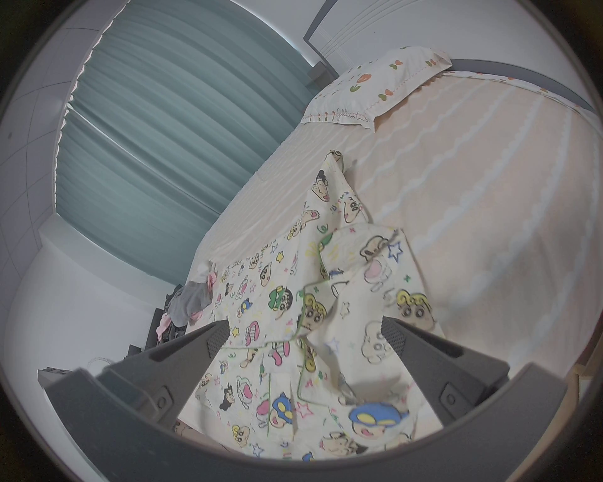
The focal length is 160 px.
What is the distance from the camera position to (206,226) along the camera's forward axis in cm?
166.9

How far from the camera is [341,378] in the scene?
0.445 feet

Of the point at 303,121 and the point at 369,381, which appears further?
the point at 303,121

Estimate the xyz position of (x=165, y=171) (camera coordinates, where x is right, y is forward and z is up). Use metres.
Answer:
(-1.300, 1.203, 0.675)

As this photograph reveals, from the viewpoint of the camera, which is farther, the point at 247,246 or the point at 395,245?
the point at 247,246

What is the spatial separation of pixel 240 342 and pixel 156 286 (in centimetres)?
272.5

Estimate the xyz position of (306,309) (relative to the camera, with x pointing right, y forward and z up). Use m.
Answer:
(0.006, 0.184, -0.081)

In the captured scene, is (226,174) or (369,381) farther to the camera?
(226,174)

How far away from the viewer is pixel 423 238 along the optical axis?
160mm

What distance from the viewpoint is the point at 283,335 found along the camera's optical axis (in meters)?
0.203

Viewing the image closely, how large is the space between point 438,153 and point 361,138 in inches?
8.67

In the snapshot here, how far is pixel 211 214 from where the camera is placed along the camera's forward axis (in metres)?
1.606

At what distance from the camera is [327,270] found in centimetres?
20.6

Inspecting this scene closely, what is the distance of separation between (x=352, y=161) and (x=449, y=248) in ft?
0.900

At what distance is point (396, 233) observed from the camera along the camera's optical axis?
18.3cm

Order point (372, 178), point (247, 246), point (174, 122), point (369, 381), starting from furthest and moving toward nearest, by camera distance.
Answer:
point (174, 122), point (247, 246), point (372, 178), point (369, 381)

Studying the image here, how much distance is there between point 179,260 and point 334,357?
238.8 centimetres

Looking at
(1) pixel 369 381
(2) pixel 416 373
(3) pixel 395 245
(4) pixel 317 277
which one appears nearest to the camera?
(2) pixel 416 373

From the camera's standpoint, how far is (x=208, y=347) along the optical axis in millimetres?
66

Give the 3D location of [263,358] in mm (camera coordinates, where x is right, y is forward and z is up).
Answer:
(-56, 207, -174)

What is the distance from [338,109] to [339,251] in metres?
0.522

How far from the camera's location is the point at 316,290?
20.3 centimetres

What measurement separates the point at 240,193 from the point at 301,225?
1.079 meters
